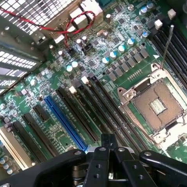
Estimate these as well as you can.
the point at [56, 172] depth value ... 8.8 centimetres
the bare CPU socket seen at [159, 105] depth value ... 20.7 centimetres
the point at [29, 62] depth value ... 19.0 centimetres
